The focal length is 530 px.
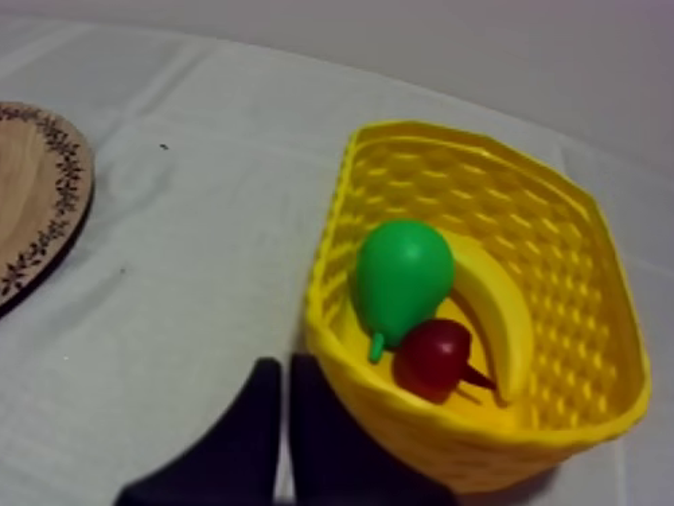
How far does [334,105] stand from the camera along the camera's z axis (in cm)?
54.5

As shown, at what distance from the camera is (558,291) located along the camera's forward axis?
34.0 centimetres

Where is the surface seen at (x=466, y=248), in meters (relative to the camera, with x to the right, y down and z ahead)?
(0.094, -0.003, 0.374)

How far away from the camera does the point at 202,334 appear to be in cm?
31.4

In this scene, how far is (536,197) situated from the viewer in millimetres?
353

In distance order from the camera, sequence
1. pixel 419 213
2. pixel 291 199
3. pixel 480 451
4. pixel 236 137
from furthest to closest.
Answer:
pixel 236 137
pixel 291 199
pixel 419 213
pixel 480 451

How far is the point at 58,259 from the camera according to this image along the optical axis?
1.075ft

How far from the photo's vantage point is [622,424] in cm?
20.1

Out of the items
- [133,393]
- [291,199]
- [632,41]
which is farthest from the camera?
[632,41]

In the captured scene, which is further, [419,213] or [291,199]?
[291,199]

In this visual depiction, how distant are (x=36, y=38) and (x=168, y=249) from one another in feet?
1.422

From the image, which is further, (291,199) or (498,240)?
(291,199)

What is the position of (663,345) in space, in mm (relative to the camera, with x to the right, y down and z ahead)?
(290, 80, 393)

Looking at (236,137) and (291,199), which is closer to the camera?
(291,199)

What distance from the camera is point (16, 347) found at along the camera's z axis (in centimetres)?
27.3

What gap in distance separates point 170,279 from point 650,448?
366 mm

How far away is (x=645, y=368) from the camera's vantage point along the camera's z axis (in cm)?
22.6

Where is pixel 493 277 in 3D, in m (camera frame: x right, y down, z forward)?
(0.110, 0.017, 0.358)

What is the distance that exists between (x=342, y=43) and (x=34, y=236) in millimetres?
439

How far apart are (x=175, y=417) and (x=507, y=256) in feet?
0.840

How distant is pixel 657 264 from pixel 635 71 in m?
0.267

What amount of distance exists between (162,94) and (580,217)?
1.339ft

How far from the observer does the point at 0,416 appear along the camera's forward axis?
0.791 ft
